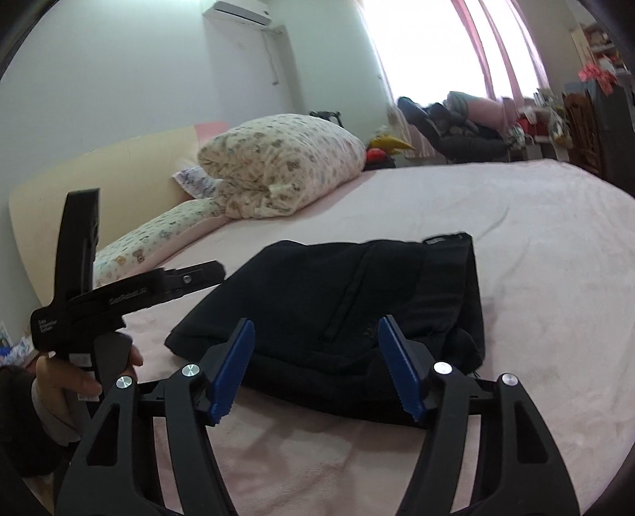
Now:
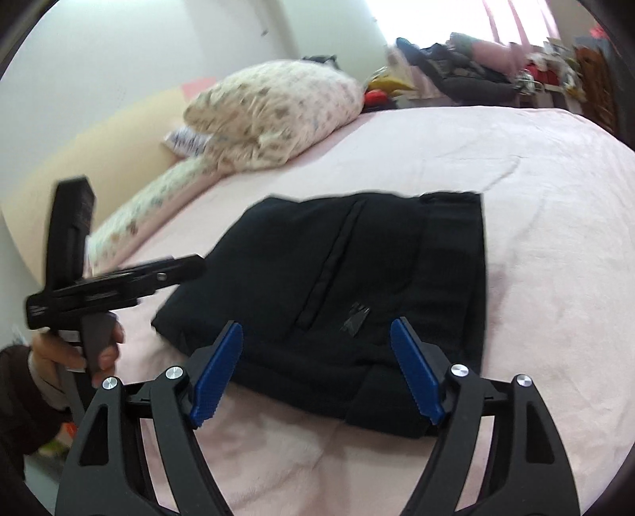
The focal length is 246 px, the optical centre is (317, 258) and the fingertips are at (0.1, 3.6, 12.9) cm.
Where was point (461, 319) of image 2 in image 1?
[452, 325]
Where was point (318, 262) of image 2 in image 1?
[339, 289]
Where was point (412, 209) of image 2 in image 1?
[414, 247]
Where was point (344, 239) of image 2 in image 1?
[362, 271]
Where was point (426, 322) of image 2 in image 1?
[425, 333]
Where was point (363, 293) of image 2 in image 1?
[379, 312]
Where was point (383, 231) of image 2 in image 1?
[395, 265]
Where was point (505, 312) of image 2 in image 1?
[497, 332]
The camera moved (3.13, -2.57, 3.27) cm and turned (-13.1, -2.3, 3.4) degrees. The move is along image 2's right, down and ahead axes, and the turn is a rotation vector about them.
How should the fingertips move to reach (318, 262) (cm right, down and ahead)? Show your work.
In image 1: (339, 289)
Lens distortion: small
Corrected for the turn = (339, 289) rotated by (13.1, 2.3, -3.4) degrees = (349, 231)
Shift in x = 349 - 318 = 31 px
Pixels from centre = 349 - 317 = 32 px
Depth = (focal length · move right - pixels from centre · move ahead) / shift = (246 · 3.13 - 32 · 3.27) / 31 = (769.98 - 104.64) / 31 = 665.34 / 31 = 21.5 cm
Right of the camera = (x - centre x) · depth / focal length = (318 - 317) · 21.5 / 246 = 0.1 cm
Down from the camera = (y - centre y) · depth / focal length = (262 - 258) · 21.5 / 246 = 0.3 cm
From the fingertips = (right, down, depth) - fingertips = (0.1, 0.3, 21.5) - (0.1, 3.6, 12.9) = (0.0, -3.3, 8.6) cm
Between the fingers? no
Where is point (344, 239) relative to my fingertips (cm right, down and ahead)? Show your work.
In image 1: (362, 271)
Lens distortion: small
Corrected for the turn = (362, 271) rotated by (13.1, 2.3, -3.4) degrees = (372, 211)
Shift in x = 372 - 344 = 28 px
Pixels from centre = 372 - 317 = 55 px
Depth = (focal length · move right - pixels from centre · move ahead) / shift = (246 · 3.13 - 55 · 3.27) / 28 = (769.98 - 179.85) / 28 = 590.13 / 28 = 21.1 cm
Right of the camera = (x - centre x) · depth / focal length = (344 - 317) · 21.1 / 246 = 2.3 cm
Down from the camera = (y - centre y) · depth / focal length = (239 - 258) · 21.1 / 246 = -1.6 cm
From the fingertips = (right, down, depth) - fingertips = (2.3, -1.6, 21.1) - (0.1, 3.6, 12.9) = (2.2, -5.2, 8.2) cm
Between the fingers? no
